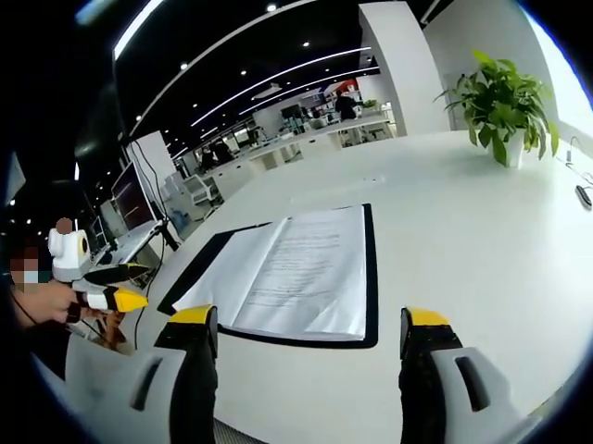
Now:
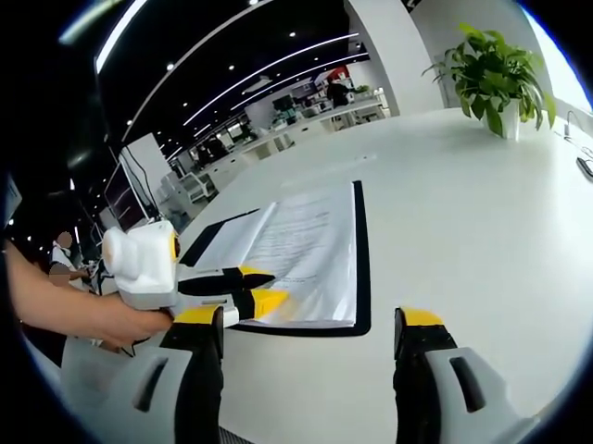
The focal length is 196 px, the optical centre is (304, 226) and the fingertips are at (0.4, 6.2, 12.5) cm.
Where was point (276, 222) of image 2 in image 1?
[288, 237]
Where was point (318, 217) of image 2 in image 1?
[329, 238]
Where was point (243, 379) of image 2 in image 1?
[257, 385]
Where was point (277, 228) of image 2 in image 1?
[289, 244]
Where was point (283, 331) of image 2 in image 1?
[298, 342]
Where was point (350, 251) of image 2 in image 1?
[361, 272]
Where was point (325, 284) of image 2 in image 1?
[339, 301]
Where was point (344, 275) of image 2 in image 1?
[356, 294]
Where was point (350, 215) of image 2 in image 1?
[360, 237]
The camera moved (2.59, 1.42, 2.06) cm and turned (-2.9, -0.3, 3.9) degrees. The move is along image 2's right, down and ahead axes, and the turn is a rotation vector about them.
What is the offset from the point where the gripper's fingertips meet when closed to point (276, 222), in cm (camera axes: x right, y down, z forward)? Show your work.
Same point in image 1: (288, 237)
Lens distortion: small
Without the rotation = (288, 237) rotated by (2.9, 0.3, -3.9) degrees = (290, 228)
Parallax in x = 290 - 276 = 14 px
Pixels from centre = 290 - 304 = -14 px
Depth = (focal length * move right - pixels from centre * move ahead) / parallax = (196 * 2.59 - (-14) * 2.06) / 14 = (507.64 - (-28.84)) / 14 = 536.48 / 14 = 38.3 cm
Right of the camera = (x - centre x) * depth / focal length = (276 - 304) * 38.3 / 196 = -5.5 cm
Down from the camera = (y - centre y) * depth / focal length = (222 - 226) * 38.3 / 196 = -0.8 cm
Offset = (right, down, depth) - fingertips = (-5.5, -0.8, 38.3) - (0.4, 6.2, 12.5) = (-5.9, -7.0, 25.8) cm
Would the fingertips close on that exact spot? no
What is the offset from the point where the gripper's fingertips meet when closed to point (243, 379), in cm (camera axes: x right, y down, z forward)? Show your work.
Same point in image 1: (257, 385)
Lens distortion: too large to triangulate
Estimated depth ≈ 15.4 cm
Right of the camera ≈ -6.6 cm
Down from the camera ≈ 16.5 cm
Offset = (right, down, depth) - fingertips = (-6.6, 16.5, 15.4) - (0.4, 6.2, 12.5) = (-7.0, 10.3, 2.9) cm
Would the fingertips close on that exact spot? no
